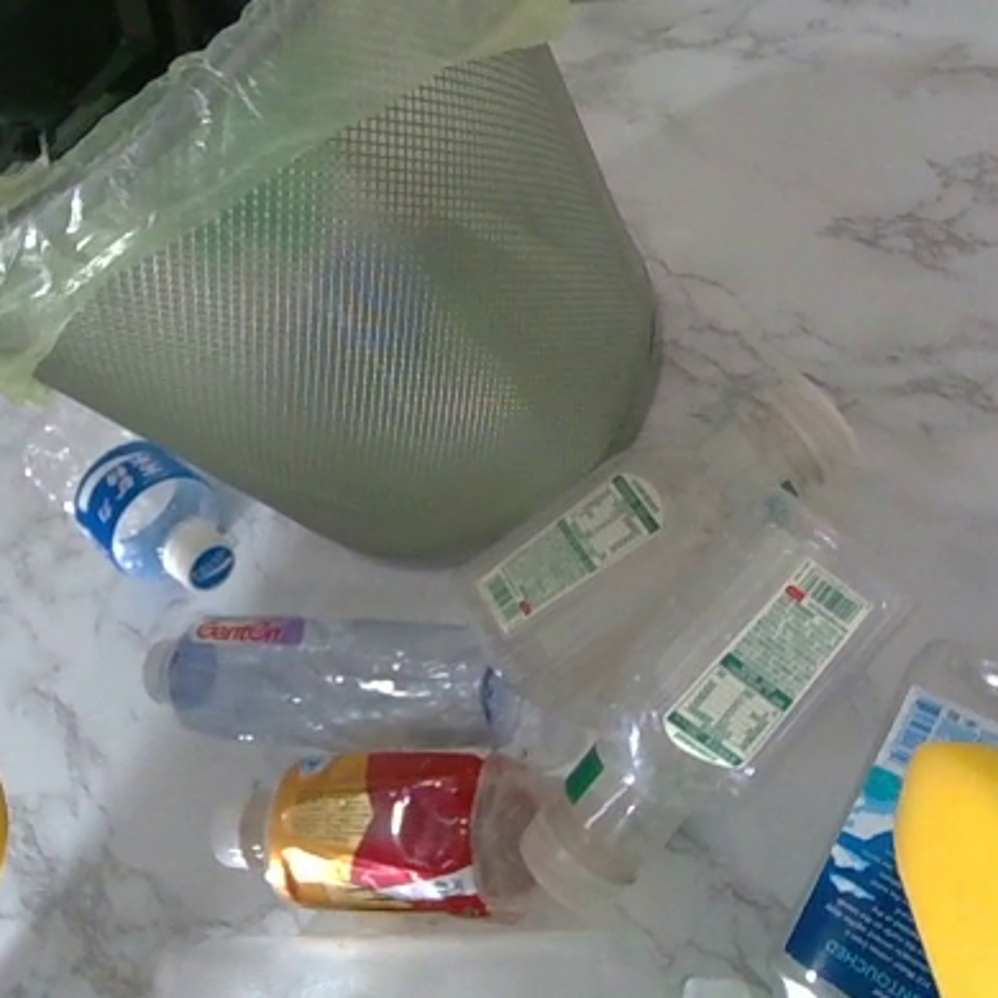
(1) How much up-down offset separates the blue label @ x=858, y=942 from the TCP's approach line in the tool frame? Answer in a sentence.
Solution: Measured in the wrist cam image, the blue label @ x=858, y=942's vertical distance from the end effector's aim line is 18.7 centimeters down.
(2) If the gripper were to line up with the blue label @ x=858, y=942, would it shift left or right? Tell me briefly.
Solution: The blue label @ x=858, y=942 lies to the gripper's right.
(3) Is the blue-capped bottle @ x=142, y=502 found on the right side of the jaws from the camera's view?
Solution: No.
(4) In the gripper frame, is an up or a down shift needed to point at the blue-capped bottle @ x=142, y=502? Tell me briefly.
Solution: You'd move down.
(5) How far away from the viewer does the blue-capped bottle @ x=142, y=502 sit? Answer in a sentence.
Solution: In this image, the depth of the blue-capped bottle @ x=142, y=502 is roughly 50.7 centimeters.
